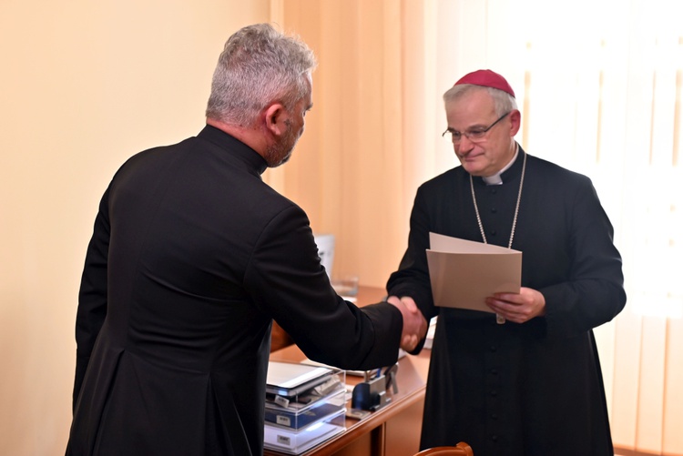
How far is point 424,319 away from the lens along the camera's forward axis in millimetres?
2164

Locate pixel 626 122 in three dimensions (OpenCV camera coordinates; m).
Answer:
(1.37, -0.51, 3.56)

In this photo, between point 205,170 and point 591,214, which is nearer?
point 205,170

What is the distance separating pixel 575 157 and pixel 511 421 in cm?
192

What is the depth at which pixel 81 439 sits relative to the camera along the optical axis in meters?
1.76

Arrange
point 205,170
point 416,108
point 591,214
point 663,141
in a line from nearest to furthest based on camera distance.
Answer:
1. point 205,170
2. point 591,214
3. point 663,141
4. point 416,108

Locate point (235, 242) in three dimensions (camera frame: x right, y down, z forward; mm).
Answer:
(-222, 30, 1553)

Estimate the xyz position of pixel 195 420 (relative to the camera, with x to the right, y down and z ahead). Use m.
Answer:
(-0.32, 0.42, 1.64)

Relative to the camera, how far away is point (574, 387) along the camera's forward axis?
7.00ft

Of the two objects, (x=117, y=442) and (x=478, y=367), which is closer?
(x=117, y=442)

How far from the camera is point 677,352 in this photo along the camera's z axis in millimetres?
3545

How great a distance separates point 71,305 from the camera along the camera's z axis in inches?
119

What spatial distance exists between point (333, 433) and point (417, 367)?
88cm

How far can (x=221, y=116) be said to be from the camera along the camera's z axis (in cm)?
170

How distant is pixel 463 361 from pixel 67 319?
1.69 metres

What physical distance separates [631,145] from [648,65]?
0.37m

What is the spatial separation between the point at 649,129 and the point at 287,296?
101 inches

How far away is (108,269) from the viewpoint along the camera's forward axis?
171 cm

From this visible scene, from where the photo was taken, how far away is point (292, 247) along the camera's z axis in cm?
160

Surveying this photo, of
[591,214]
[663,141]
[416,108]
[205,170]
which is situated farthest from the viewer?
[416,108]

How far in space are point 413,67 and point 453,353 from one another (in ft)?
7.43

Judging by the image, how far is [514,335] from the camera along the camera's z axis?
85.4 inches

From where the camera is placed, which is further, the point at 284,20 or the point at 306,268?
the point at 284,20
